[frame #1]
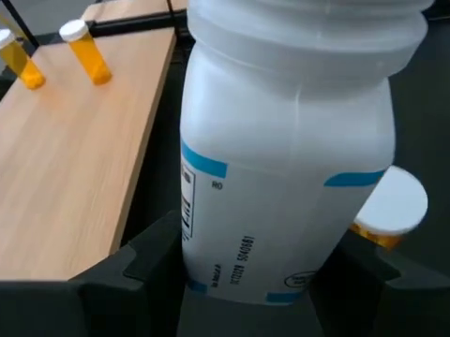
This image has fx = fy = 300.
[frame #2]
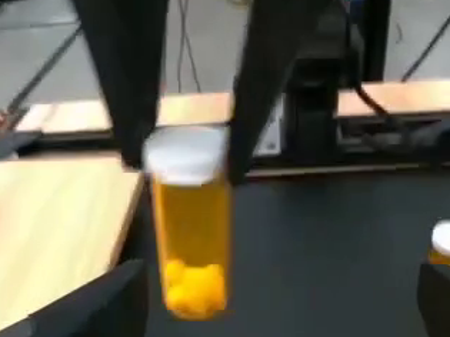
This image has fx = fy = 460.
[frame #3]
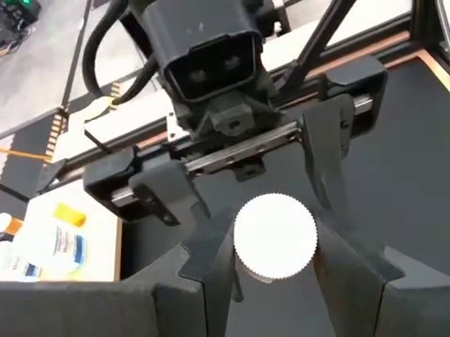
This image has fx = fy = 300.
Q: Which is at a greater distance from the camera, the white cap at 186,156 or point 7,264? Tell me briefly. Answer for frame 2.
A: That would be point 7,264.
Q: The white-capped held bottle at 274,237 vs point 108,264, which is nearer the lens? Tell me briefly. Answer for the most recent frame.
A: The white-capped held bottle at 274,237 is in front.
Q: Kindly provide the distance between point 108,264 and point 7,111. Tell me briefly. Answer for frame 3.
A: approx 3.155 m
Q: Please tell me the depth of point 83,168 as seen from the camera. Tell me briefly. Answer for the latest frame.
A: The camera is 0.611 m from point 83,168.
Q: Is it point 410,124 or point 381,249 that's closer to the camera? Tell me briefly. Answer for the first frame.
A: That's point 381,249.
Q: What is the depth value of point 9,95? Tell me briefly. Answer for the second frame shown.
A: That's 2.707 m.
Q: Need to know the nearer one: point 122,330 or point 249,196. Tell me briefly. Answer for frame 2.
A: Point 122,330 is nearer the lens.
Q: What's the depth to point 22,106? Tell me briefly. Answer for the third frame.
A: About 2.836 m from the camera.
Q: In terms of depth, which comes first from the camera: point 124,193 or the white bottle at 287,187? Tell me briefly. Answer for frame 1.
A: The white bottle at 287,187 is closer to the camera.
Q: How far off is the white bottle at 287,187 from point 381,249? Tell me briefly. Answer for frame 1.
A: The distance is about 0.037 m.
